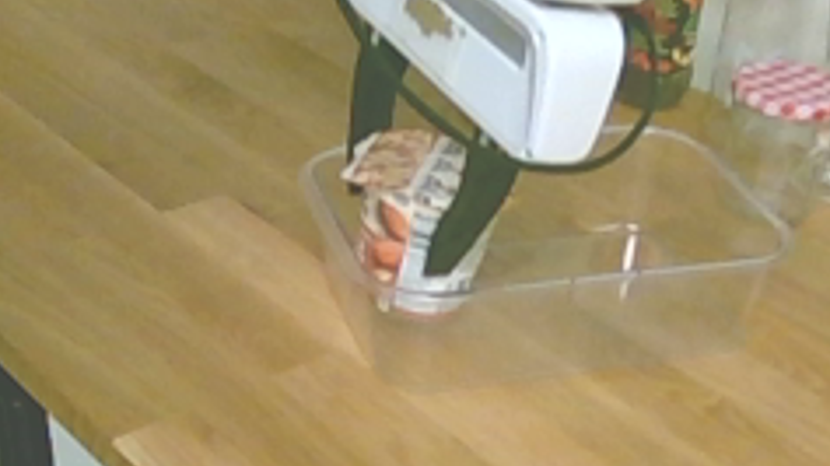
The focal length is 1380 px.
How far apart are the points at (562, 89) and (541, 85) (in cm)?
1.0
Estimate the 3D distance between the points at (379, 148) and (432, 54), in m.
0.094
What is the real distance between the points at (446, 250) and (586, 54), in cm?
14.2
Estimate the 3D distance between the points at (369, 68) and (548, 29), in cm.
16.6
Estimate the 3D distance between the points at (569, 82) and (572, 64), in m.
0.008
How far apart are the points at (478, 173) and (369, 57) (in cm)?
11.2
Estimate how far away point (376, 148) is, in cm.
77.9
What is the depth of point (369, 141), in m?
0.772
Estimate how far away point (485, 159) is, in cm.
69.0
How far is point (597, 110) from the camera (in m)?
0.652
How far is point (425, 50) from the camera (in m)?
0.703
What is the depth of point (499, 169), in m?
0.698
